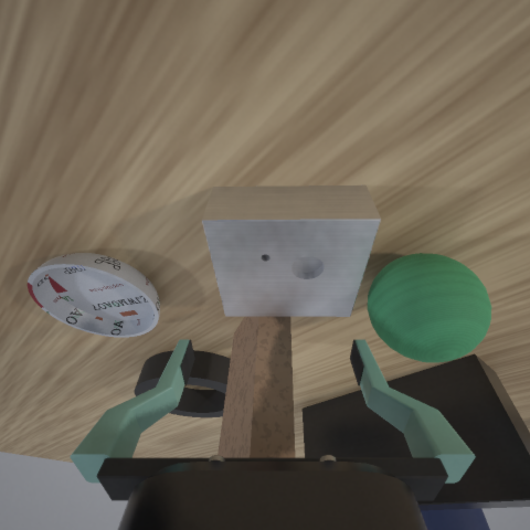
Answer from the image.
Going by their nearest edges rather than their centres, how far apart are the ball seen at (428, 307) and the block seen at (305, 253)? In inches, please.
0.3 inches
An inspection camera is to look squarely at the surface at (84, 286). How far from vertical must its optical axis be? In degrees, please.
0 deg
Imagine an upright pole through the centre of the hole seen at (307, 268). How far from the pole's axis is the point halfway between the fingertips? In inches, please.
1.8 inches
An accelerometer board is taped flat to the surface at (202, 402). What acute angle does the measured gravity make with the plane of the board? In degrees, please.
0 deg
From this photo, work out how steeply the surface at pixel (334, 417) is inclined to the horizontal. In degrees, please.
90 deg
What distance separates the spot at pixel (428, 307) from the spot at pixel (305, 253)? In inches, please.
2.3 inches
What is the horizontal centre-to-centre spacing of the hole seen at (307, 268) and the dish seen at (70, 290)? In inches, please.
5.5 inches
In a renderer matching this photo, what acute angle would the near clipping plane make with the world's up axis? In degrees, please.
45 deg
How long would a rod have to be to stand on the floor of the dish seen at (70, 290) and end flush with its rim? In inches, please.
0.4 inches
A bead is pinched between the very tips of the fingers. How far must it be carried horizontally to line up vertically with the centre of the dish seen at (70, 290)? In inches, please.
4.5 inches
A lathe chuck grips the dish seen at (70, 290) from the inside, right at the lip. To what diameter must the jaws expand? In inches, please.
2.8 inches
